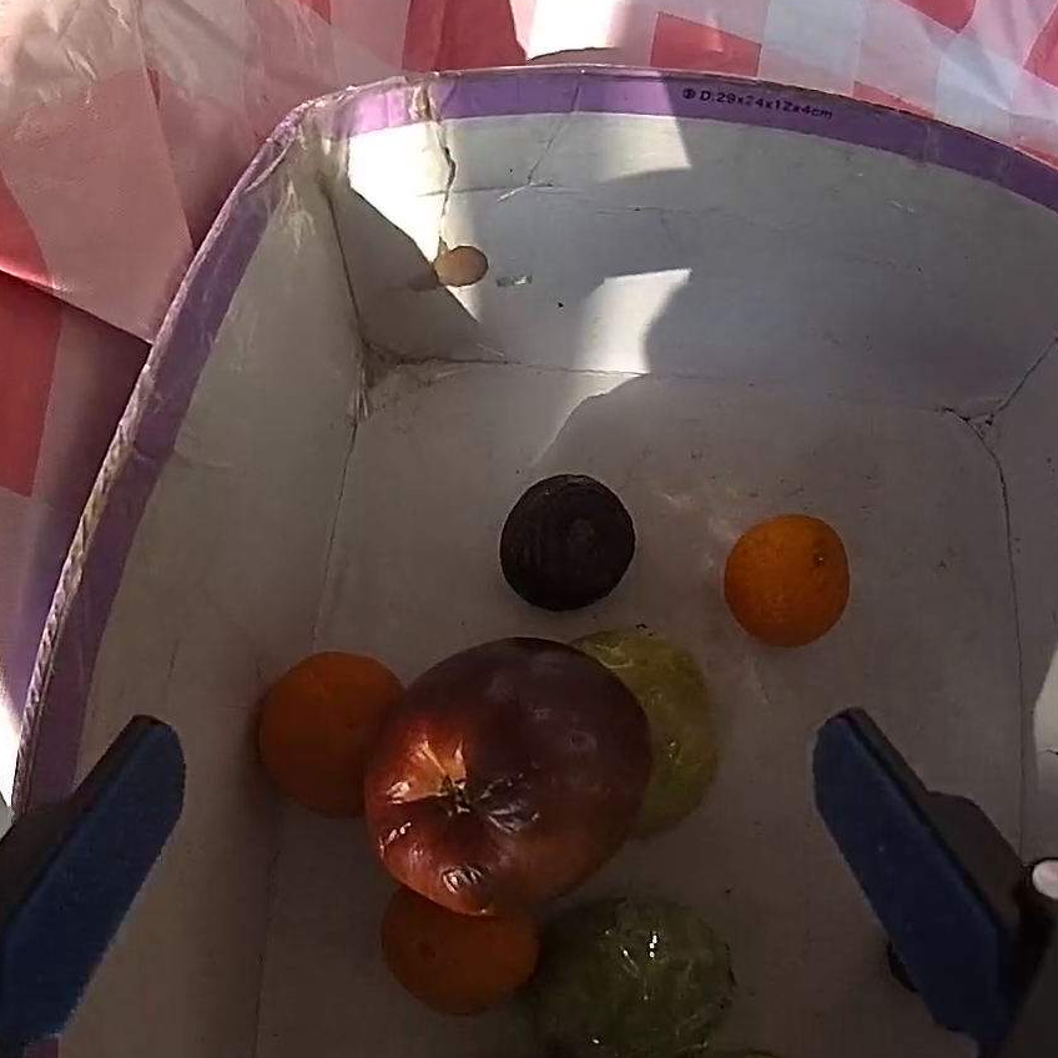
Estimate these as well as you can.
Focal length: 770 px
<question>Sweeping your eyes across from the left edge, would the orange at (786, 584) be seen before or after the midpoint?</question>
<answer>after</answer>
<question>Someone behind the camera is looking at the dark round fruit at (570, 539). Which way should they turn their head to see the orange at (786, 584), left or right?</question>
<answer>right</answer>
